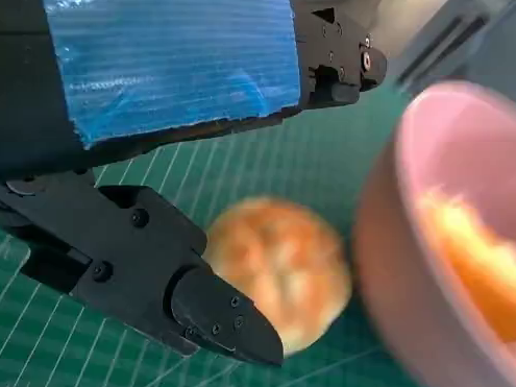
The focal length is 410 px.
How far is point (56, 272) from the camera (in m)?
0.075
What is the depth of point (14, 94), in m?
0.050
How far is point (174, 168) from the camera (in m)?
0.223
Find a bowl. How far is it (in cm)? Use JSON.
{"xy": [433, 342], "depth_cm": 15.9}
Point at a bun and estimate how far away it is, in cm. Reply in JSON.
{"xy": [279, 269], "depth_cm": 17.0}
